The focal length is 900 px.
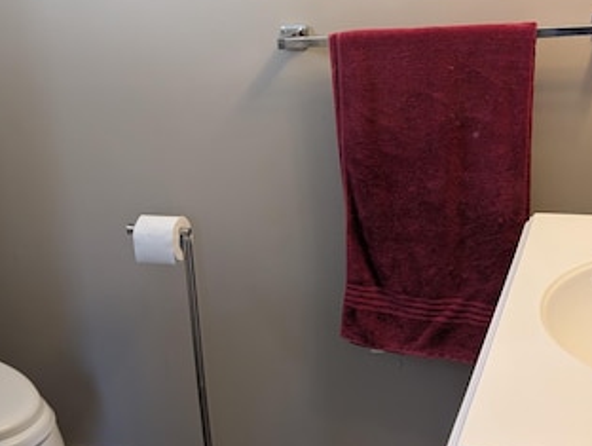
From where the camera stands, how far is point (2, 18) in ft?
7.00

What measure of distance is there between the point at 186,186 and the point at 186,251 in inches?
6.4

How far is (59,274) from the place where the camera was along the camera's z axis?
7.59 ft

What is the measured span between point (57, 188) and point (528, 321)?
54.8 inches

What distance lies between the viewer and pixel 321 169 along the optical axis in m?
1.97

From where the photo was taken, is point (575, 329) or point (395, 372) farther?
point (395, 372)

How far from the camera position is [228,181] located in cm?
205

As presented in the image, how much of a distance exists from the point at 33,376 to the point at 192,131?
89 cm

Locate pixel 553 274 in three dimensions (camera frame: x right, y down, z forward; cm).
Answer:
(38, 8, 133)

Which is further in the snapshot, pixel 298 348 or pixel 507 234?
pixel 298 348

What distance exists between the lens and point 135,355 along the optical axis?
91.0 inches

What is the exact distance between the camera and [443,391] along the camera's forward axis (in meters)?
2.05

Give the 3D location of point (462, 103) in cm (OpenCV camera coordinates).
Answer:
(32, -23, 173)

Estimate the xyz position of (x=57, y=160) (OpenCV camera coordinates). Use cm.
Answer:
(-58, -15, 220)

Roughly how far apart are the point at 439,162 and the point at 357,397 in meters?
0.65

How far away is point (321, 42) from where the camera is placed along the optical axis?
1853 millimetres

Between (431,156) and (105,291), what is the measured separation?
95 centimetres

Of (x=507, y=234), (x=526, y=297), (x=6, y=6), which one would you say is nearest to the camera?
(x=526, y=297)

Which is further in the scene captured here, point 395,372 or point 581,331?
point 395,372

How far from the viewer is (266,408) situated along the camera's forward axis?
7.29 feet

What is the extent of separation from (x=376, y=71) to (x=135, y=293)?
877mm

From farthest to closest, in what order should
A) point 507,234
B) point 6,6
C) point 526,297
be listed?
point 6,6
point 507,234
point 526,297

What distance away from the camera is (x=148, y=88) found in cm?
205
